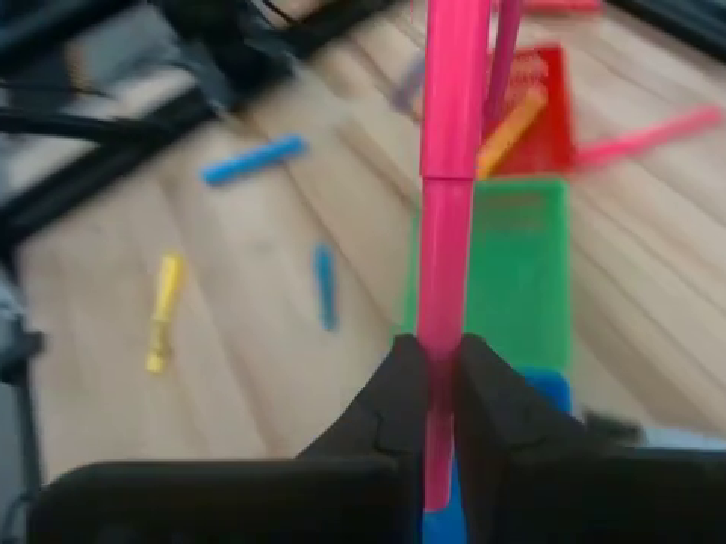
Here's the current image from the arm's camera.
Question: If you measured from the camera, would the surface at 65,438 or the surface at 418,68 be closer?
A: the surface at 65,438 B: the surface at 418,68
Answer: A: the surface at 65,438

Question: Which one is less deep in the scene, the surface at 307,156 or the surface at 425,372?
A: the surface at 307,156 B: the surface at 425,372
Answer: B: the surface at 425,372

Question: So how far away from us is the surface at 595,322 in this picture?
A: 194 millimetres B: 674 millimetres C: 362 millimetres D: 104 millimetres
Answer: C: 362 millimetres

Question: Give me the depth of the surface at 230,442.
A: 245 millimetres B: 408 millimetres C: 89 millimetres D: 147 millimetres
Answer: B: 408 millimetres

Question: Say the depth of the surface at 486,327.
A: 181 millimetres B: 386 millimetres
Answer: B: 386 millimetres

